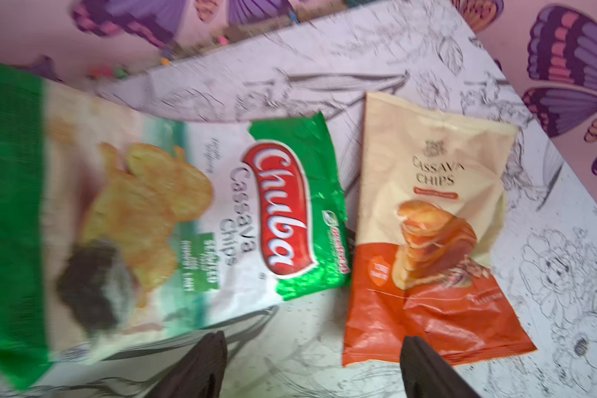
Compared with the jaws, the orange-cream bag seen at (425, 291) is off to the right.
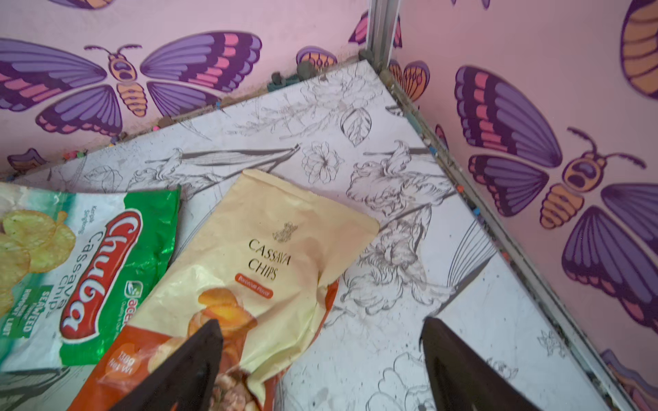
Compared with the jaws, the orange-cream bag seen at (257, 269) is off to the left.
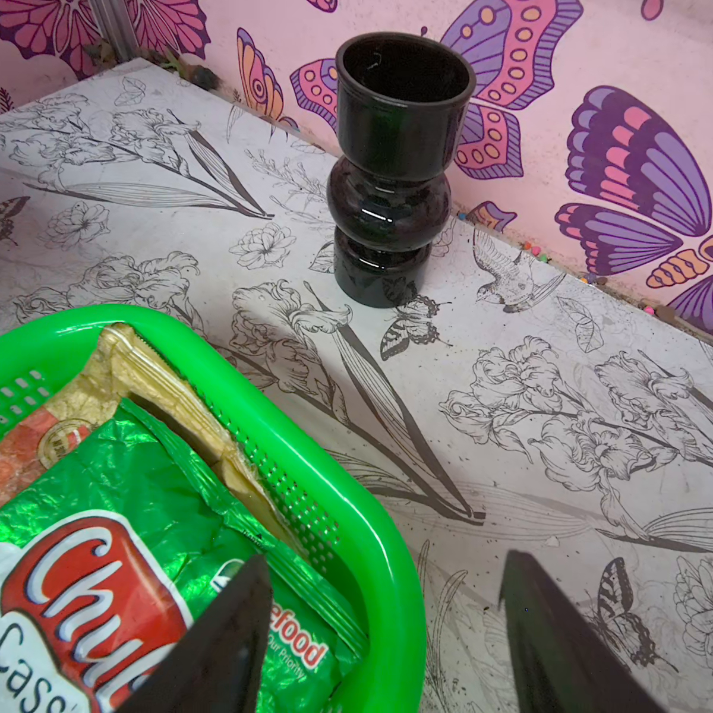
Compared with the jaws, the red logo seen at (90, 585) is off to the left.
